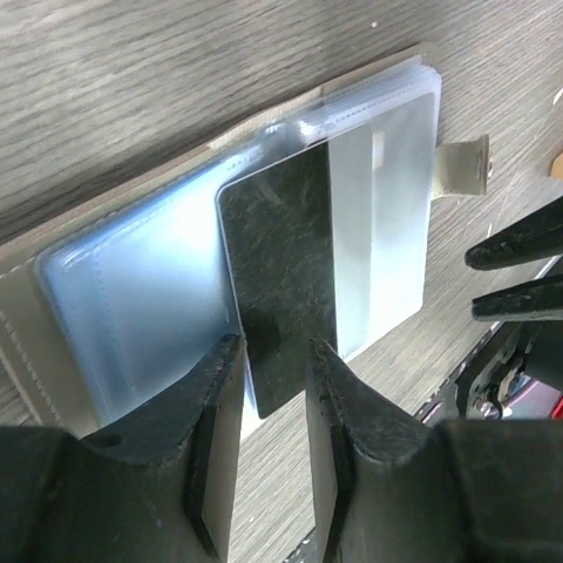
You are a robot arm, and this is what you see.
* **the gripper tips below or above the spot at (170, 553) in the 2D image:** Above.
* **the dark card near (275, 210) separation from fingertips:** 41 millimetres.
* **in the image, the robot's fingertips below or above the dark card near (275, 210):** Below.
